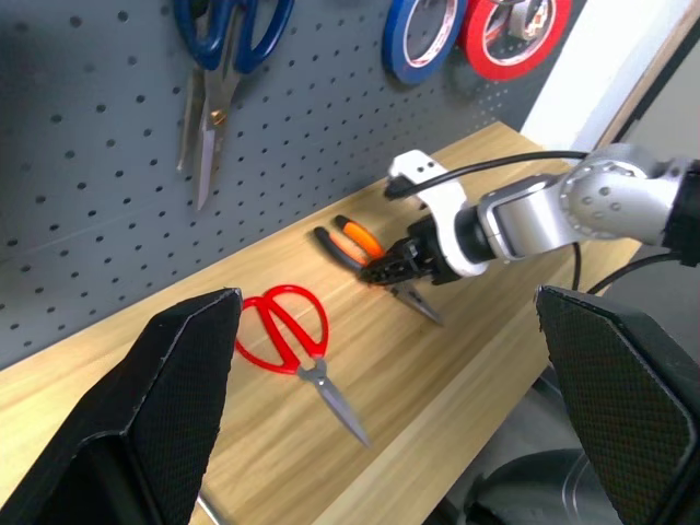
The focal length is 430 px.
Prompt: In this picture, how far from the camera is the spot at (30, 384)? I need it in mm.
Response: about 314 mm

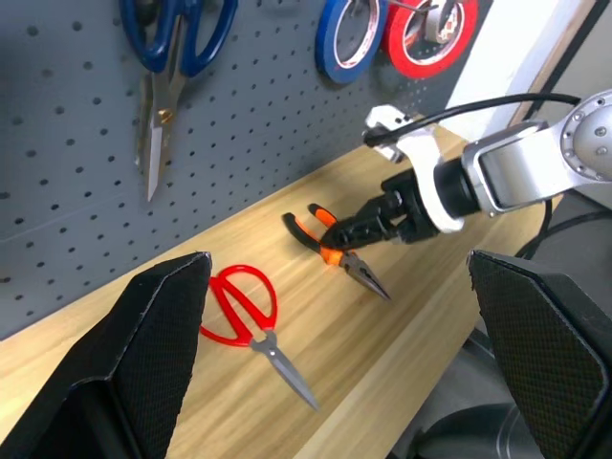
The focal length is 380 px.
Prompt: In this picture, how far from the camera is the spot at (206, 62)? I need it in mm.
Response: about 266 mm

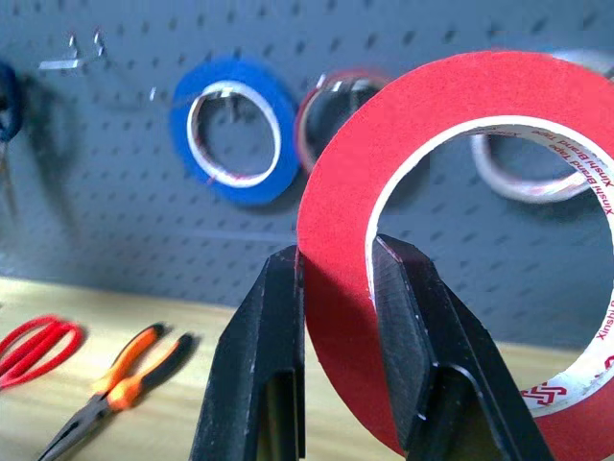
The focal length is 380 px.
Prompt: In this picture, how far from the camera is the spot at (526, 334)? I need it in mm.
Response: about 331 mm

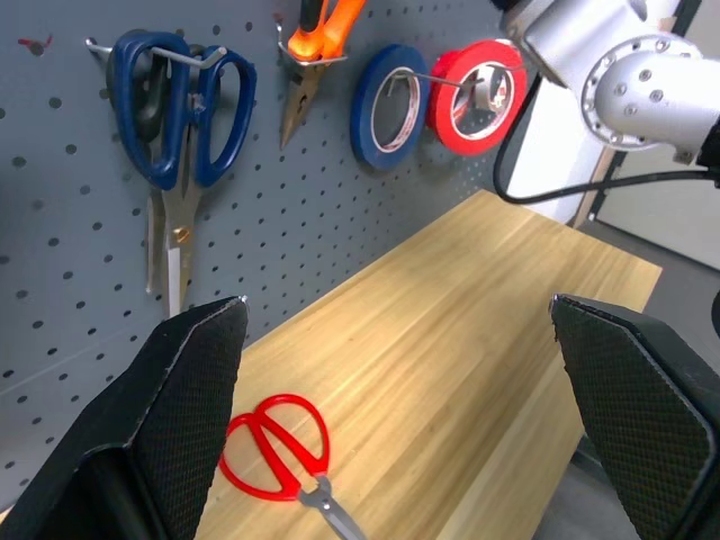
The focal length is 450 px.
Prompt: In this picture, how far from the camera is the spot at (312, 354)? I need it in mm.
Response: about 418 mm

